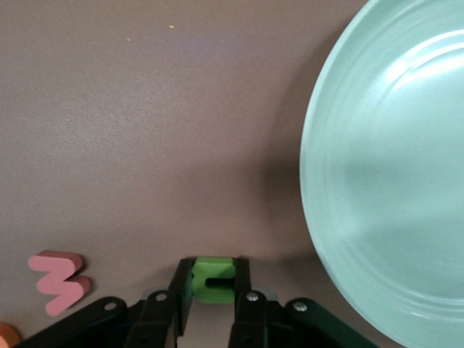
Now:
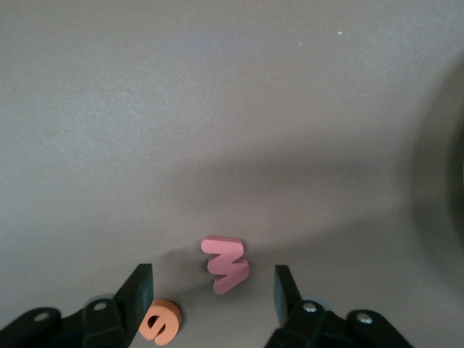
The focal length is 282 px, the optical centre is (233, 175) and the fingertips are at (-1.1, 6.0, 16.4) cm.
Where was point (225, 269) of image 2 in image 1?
[57, 288]
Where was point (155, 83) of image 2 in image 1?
out of view
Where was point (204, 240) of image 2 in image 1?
[34, 256]
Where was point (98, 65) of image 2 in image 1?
out of view
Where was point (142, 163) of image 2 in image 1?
out of view
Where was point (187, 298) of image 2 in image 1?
[25, 320]
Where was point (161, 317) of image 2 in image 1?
out of view
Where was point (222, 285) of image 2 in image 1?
[55, 306]
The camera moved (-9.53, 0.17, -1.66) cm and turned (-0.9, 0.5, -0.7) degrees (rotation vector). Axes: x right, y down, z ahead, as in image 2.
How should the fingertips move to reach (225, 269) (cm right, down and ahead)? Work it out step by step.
In image 1: (57, 288)
Lens distortion: small
Corrected for the turn = (57, 288) rotated by (0.9, -0.5, 0.7) degrees = (53, 281)
Disparity in x = 53 - 225 = -172 px
Pixels from centre = 53 - 233 = -180 px
Depth = (focal length * move right - pixels from centre * move ahead) / disparity = (282 * (-9.53) - (-180) * (-1.66)) / (-172) = (-2687.46 - 298.8) / (-172) = -2986.26 / (-172) = 17.4 cm
Right of the camera = (x - centre x) * depth / focal length = (225 - 233) * 17.4 / 282 = -0.5 cm
Down from the camera = (y - centre y) * depth / focal length = (269 - 175) * 17.4 / 282 = 5.8 cm
From the fingertips = (right, down, depth) - fingertips = (-0.5, 5.8, 17.4) - (-1.1, 6.0, 16.4) = (0.6, -0.2, 1.0) cm
If I closed now, would that point be between the fingertips? maybe
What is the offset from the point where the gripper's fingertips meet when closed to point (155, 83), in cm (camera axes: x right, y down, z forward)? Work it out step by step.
In image 1: out of view, so can't triangulate
Estimated depth: about 16.7 cm
Right of the camera = (x - centre x) * depth / focal length = (155 - 233) * 16.7 / 282 = -4.6 cm
Down from the camera = (y - centre y) * depth / focal length = (83 - 175) * 16.7 / 282 = -5.4 cm
From the fingertips = (right, down, depth) - fingertips = (-4.6, -5.4, 16.7) - (-1.1, 6.0, 16.4) = (-3.5, -11.4, 0.3) cm
If I closed now, would that point be between the fingertips? no
